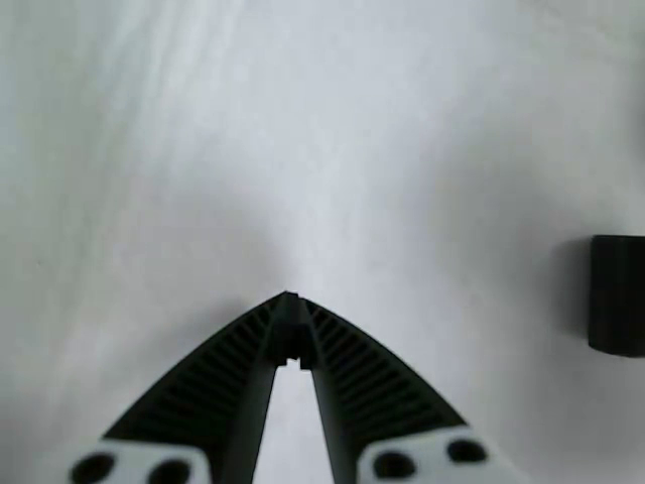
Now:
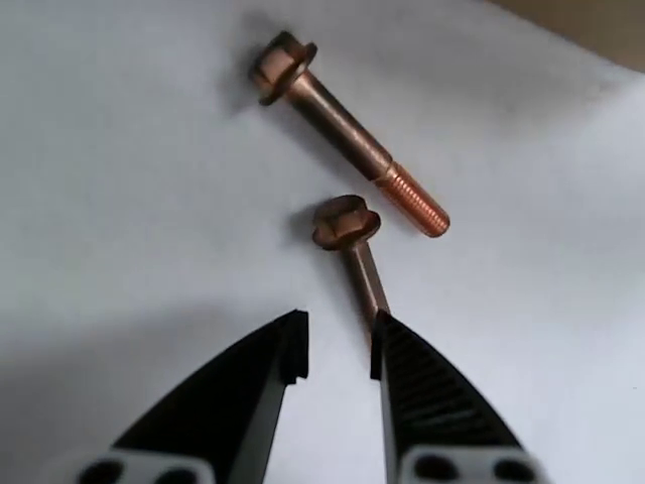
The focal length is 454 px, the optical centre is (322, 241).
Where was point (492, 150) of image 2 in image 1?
out of view
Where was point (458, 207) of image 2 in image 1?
out of view
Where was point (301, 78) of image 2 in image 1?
out of view
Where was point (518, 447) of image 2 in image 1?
on the gripper
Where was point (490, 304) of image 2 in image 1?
out of view
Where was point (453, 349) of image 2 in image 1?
out of view
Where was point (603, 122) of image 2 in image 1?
out of view
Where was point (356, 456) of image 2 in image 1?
out of view
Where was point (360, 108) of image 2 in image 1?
out of view
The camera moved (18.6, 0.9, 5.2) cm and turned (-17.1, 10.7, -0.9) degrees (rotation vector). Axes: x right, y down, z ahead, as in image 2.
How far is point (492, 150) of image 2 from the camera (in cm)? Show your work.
Match in image 1: out of view, so can't triangulate
Depth ≈ 14.9 cm
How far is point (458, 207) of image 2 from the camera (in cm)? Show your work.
Match in image 1: out of view, so can't triangulate
Depth ≈ 15.3 cm
